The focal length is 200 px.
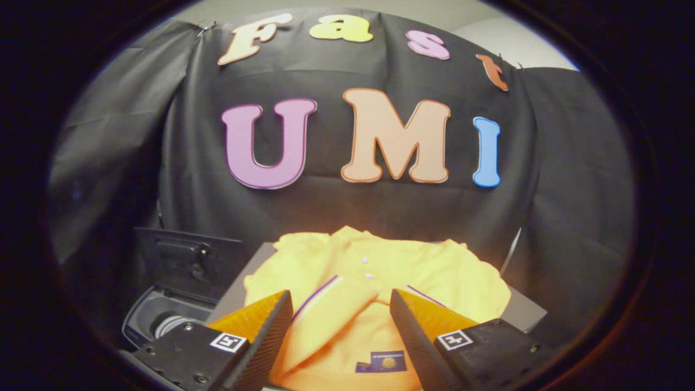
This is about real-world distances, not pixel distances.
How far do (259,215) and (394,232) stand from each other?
0.410m

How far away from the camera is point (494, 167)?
56.5 centimetres

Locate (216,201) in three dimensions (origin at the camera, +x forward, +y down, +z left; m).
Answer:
(0.543, 0.010, 0.418)

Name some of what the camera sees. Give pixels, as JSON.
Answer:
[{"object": "folded yellow shirt", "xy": [378, 290]}, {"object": "grey board", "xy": [525, 315]}, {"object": "small dark washing machine", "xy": [155, 318]}]

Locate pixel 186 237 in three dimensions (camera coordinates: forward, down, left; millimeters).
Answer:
(304, 88, 331)

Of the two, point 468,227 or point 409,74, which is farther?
point 468,227

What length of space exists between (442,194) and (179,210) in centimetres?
85.1

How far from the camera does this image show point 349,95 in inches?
19.09

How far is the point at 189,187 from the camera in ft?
1.701

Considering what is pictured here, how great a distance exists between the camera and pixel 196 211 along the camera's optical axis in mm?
533

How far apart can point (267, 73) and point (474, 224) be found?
89.2 cm

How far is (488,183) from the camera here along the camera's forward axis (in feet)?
1.885

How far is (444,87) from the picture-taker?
498 mm

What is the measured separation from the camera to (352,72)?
47.5 centimetres

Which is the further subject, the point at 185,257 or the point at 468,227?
the point at 468,227

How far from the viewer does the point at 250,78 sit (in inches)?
18.44

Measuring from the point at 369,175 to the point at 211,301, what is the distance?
0.559 m

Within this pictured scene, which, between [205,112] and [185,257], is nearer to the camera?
[185,257]
